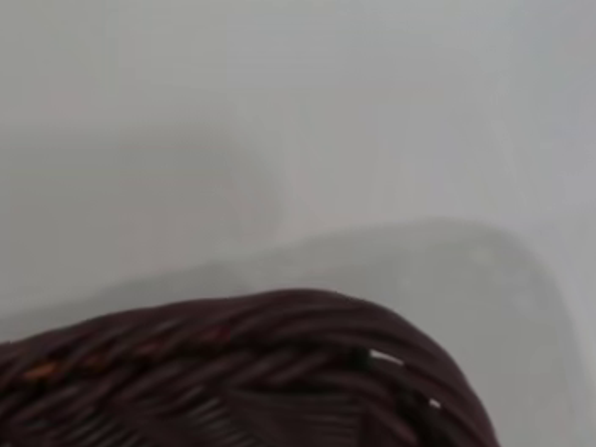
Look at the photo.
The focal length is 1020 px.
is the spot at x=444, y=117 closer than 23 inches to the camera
Yes.
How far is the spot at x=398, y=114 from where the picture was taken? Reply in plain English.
The distance from the camera to the spot at x=398, y=114 is 12.6 inches.
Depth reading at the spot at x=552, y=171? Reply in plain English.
Relative to the camera, the spot at x=552, y=171 sits at a depth of 11.8 inches.
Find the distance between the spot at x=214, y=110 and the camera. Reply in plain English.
The camera is separated from the spot at x=214, y=110 by 13.3 inches.
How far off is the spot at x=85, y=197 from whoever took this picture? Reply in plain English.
The image puts the spot at x=85, y=197 at a depth of 13.4 inches.
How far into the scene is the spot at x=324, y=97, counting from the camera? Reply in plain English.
In camera coordinates, the spot at x=324, y=97 has a depth of 12.9 inches.
